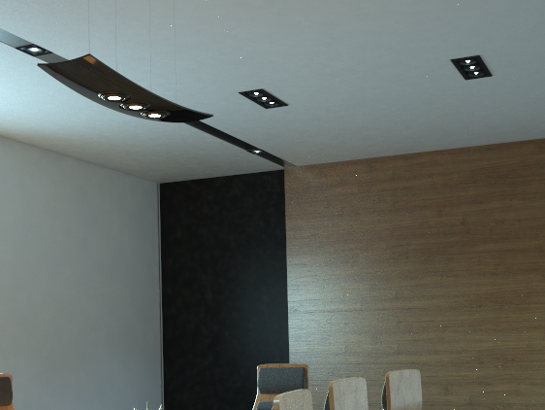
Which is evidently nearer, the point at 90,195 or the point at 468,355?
the point at 468,355

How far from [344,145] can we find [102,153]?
307 cm

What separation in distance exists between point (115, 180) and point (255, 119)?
3291 millimetres

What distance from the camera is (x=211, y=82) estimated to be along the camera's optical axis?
27.0ft

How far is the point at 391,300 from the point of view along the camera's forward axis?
1127 cm

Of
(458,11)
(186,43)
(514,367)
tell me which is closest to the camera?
(458,11)

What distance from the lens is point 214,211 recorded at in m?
12.7

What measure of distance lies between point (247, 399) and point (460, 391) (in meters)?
3.07

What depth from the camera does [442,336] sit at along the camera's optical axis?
35.9ft

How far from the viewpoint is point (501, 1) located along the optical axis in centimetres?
646

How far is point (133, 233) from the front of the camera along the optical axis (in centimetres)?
1237

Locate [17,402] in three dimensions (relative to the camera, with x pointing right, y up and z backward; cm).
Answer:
(-295, -228, -980)

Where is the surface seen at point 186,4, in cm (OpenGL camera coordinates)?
(-61, 143, -640)

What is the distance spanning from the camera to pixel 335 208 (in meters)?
11.8

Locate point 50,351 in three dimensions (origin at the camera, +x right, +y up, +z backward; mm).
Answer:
(-2714, -1784, -10436)

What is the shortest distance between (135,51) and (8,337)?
4.15m

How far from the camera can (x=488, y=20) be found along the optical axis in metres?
6.84

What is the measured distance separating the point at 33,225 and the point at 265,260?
3.35 meters

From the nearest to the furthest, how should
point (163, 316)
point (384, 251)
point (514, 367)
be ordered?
point (514, 367)
point (384, 251)
point (163, 316)

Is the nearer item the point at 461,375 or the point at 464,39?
the point at 464,39

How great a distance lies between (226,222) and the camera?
41.2ft

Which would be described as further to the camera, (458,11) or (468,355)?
(468,355)

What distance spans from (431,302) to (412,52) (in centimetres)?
443
